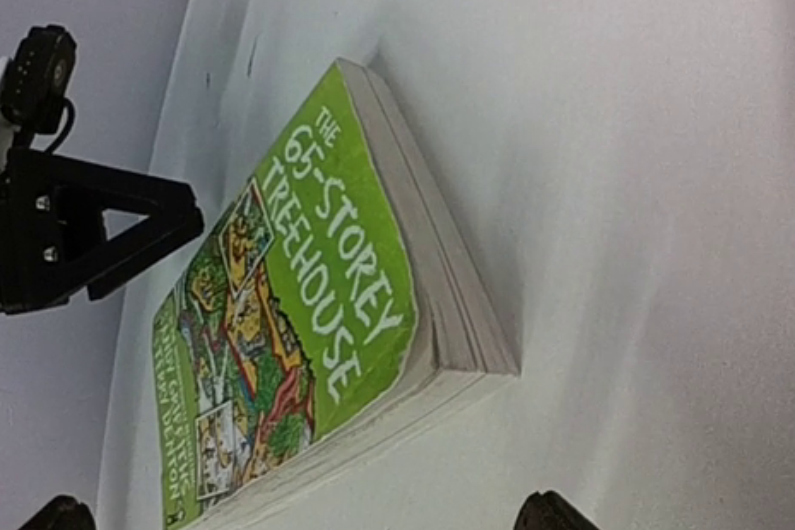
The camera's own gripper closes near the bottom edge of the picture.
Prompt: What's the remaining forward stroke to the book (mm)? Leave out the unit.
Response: 92

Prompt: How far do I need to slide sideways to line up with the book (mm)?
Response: right: 4

